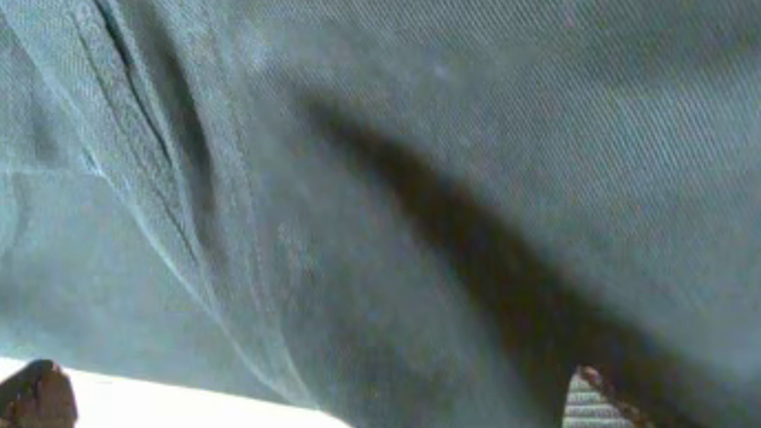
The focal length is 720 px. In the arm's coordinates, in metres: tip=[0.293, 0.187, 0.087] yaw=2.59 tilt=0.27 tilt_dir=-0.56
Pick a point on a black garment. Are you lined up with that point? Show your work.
Black garment: at (347, 80)
Spot straight below the gripper: (404, 174)
Gap right in the picture ≈ -0.013 m
Gap up in the picture ≈ 0.020 m
Picture right, in the arm's axes = (cos(yaw), sin(yaw)) = (cos(2.59), sin(2.59)) = (-0.852, 0.524)
Picture up, in the arm's axes = (-sin(yaw), cos(yaw)) = (-0.524, -0.852)
Move = gap right × picture right + gap up × picture up = -0.013 × (-0.852, 0.524) + 0.020 × (-0.524, -0.852) = (0.001, -0.024) m
Target = tip + move = (0.293, 0.187) + (0.001, -0.024) = (0.294, 0.163) m
Distance to move = √(0.001² + (-0.024)²) = 0.024 m
Lined up (within 0.02 m)? 0.024 ≥ 0.02, so no
